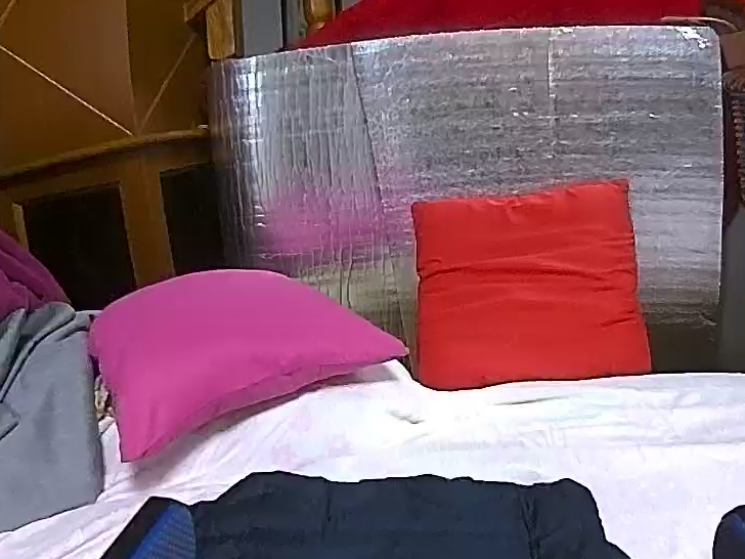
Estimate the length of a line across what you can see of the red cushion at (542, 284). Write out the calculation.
Real size ≈ 38.7 cm
Edge pixels: (417, 295), (637, 276)
Apparent size = √((637 − 417)² + (295 − 276)²) = 221 px
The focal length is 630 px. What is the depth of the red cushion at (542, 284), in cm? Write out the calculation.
Depth = focal length × real size ÷ apparent size = 630 × 38.7 ÷ 221 = 110.3 cm
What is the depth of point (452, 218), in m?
1.15
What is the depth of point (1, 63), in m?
0.94
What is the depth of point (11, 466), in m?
0.68
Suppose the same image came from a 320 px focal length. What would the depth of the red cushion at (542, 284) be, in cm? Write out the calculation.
Depth = focal length × real size ÷ apparent size = 320 × 38.7 ÷ 221 = 56.0 cm
